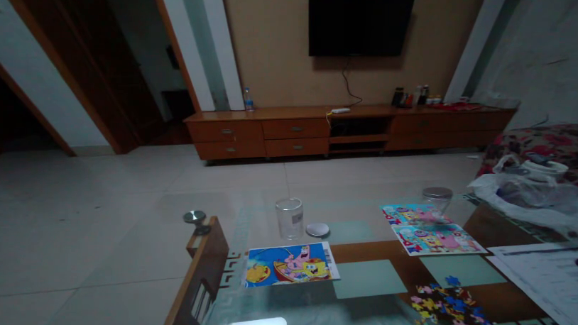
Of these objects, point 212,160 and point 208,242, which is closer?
point 208,242

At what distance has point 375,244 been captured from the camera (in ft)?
2.831

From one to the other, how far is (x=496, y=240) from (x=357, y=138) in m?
1.260

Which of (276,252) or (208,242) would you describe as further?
(208,242)

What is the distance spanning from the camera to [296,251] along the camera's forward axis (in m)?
0.415

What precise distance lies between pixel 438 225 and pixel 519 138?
0.816 meters

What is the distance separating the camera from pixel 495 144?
3.264 feet

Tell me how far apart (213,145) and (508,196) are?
5.314 ft

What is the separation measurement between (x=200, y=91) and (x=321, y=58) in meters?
0.942

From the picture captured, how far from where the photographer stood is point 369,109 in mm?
1748

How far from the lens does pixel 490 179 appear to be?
573 millimetres

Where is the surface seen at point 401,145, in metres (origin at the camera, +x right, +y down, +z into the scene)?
(0.903, -0.180, 1.749)

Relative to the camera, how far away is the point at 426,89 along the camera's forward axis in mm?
1915

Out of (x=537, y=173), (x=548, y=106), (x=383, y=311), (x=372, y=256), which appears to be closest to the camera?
(x=383, y=311)

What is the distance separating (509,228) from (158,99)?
3316 millimetres

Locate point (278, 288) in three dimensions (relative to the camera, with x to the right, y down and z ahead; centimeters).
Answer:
(-2.2, 35.4, 42.5)

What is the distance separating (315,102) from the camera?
188.8 centimetres

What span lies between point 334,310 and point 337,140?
148.6 cm

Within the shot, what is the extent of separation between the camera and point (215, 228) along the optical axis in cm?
63.1

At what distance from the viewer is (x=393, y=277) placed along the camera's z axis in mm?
347

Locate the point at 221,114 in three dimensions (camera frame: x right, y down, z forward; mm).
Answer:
(-525, -488, 1903)

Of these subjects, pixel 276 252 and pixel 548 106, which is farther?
pixel 548 106

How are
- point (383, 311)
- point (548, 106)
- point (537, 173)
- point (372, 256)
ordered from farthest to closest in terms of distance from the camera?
point (548, 106) → point (372, 256) → point (537, 173) → point (383, 311)
